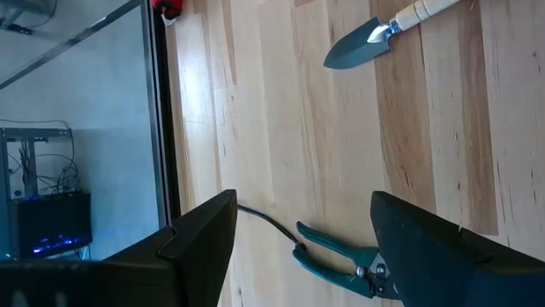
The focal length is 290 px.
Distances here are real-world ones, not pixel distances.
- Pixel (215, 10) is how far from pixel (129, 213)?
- 222.5cm.
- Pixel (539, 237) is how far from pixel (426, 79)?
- 15.4cm.
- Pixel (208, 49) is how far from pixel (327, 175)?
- 25.3cm.
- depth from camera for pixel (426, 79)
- 25.7cm.
